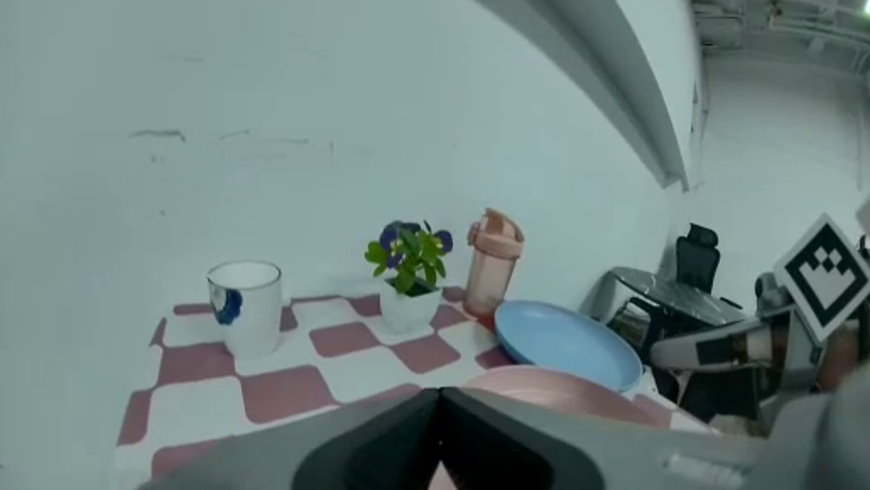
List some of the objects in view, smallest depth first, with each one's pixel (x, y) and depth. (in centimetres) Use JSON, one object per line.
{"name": "white mug", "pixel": [245, 296], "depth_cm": 20.5}
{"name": "potted flower plant", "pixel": [411, 254], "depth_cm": 32.3}
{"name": "pink bottle", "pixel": [497, 242], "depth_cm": 39.5}
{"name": "blue plate", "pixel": [544, 335], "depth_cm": 41.7}

